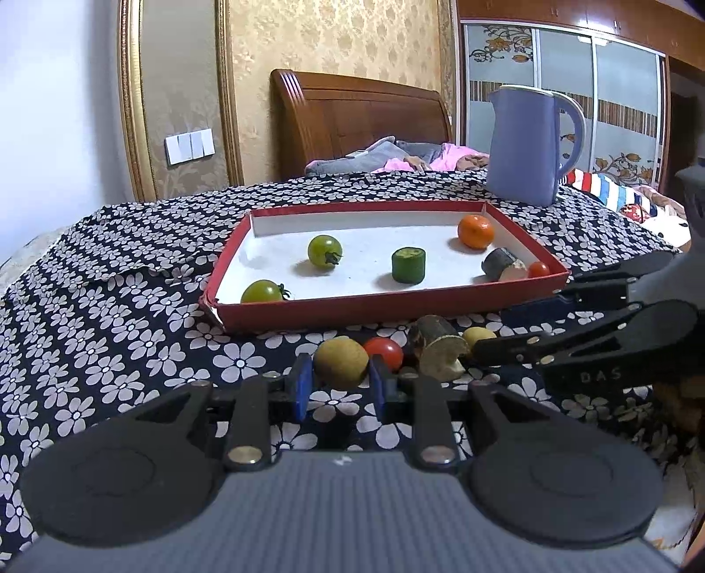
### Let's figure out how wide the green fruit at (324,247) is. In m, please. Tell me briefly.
The width of the green fruit at (324,247) is 0.034m.

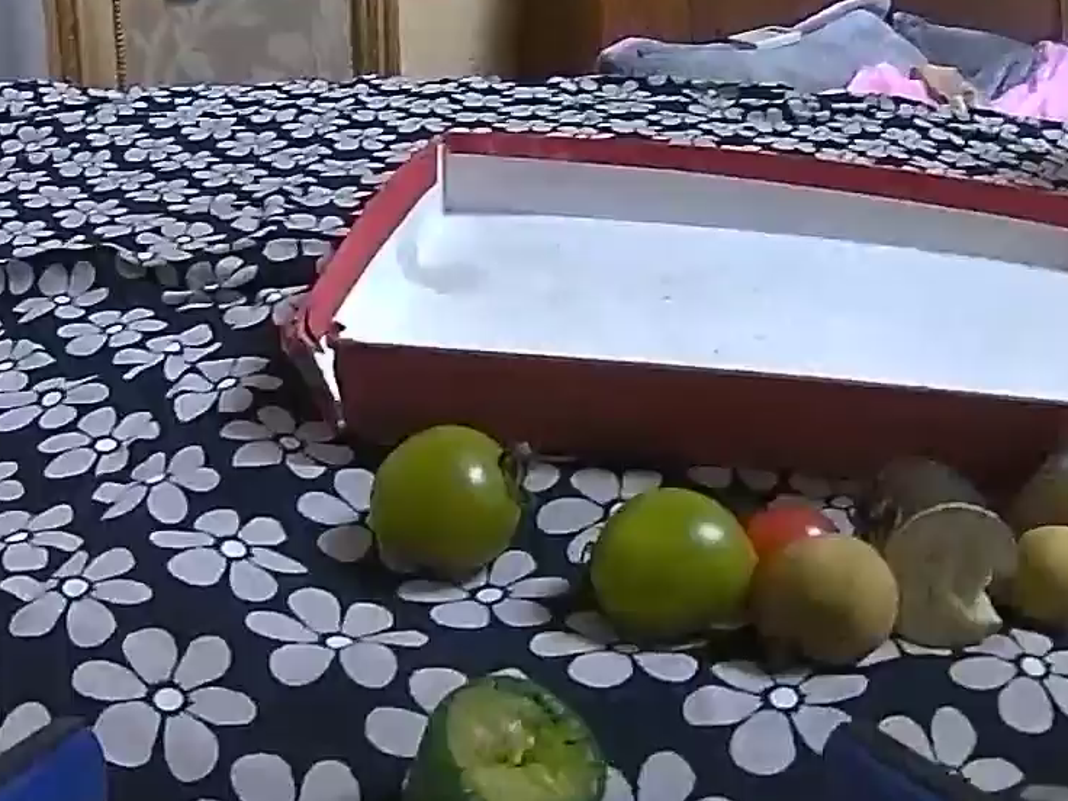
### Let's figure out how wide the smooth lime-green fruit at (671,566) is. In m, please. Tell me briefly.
The width of the smooth lime-green fruit at (671,566) is 0.034m.

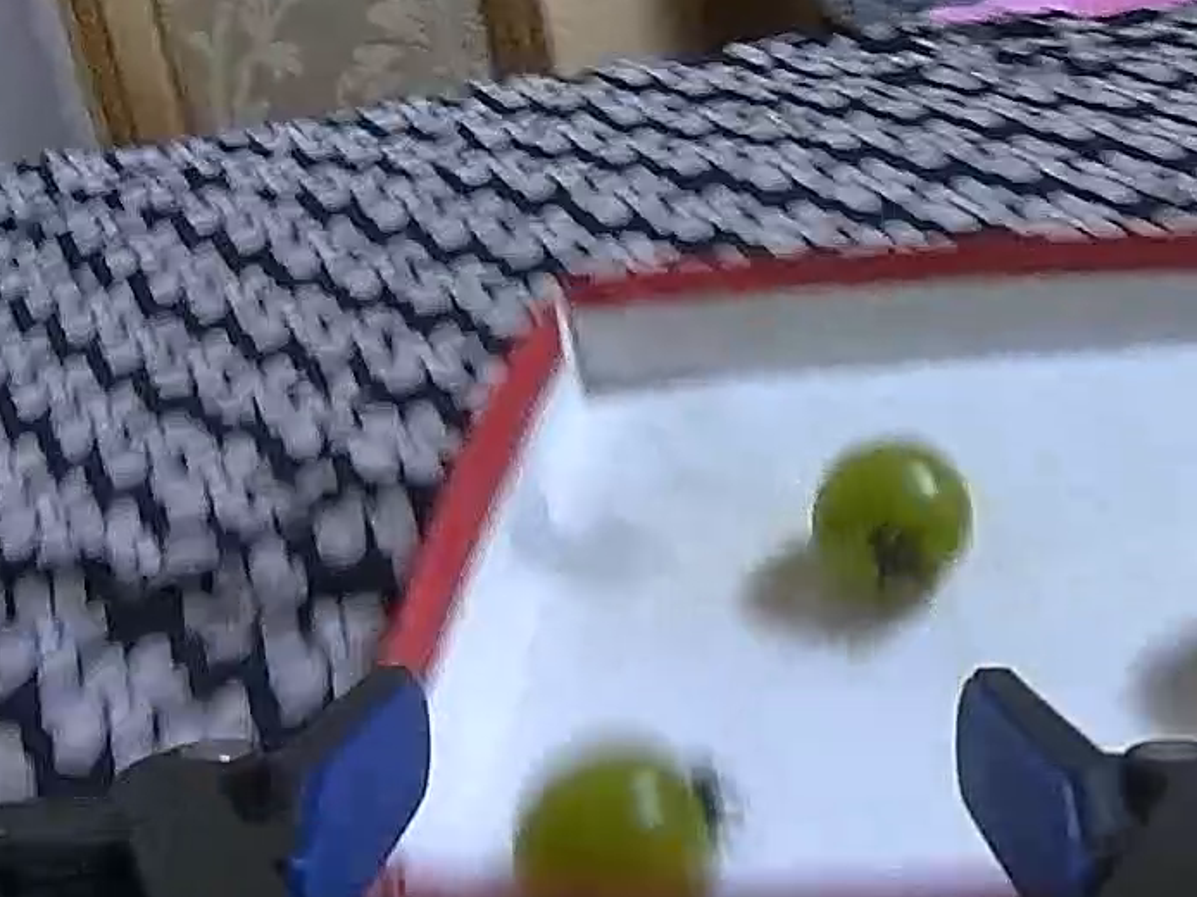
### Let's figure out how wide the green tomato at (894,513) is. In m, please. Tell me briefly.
The width of the green tomato at (894,513) is 0.033m.

